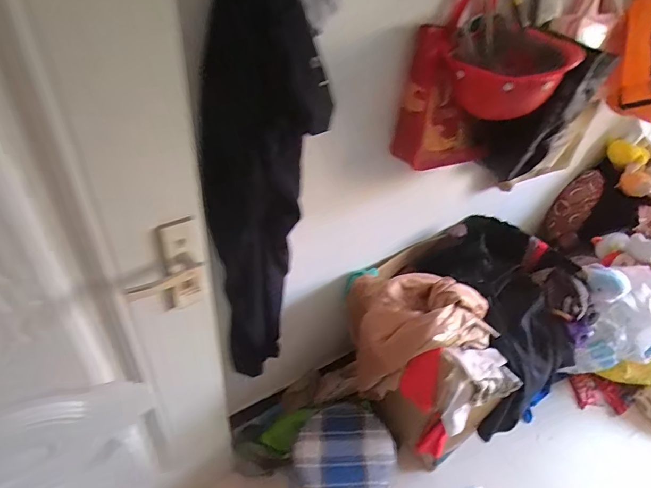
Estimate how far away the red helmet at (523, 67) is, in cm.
82.0
